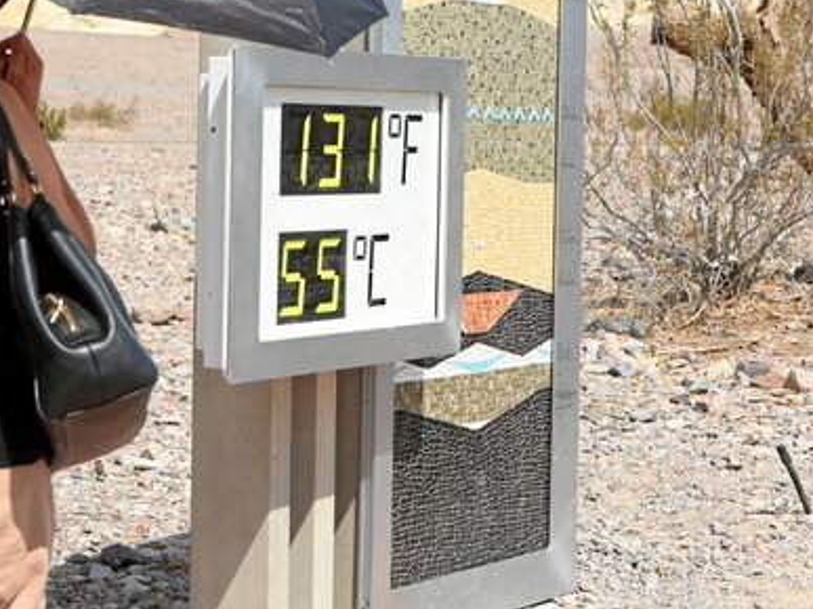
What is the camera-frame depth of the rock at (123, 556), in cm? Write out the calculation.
Edges: (98, 561), (140, 553)
True size across the view: about 12.9 cm
Apparent size = sqrt((140 - 98)^2 + (561 - 553)^2) = 43 px
Focal length: about 1810 px
Distance from the camera = focal length * true size / apparent size = 1810 * 12.9 / 43 = 543.0 cm
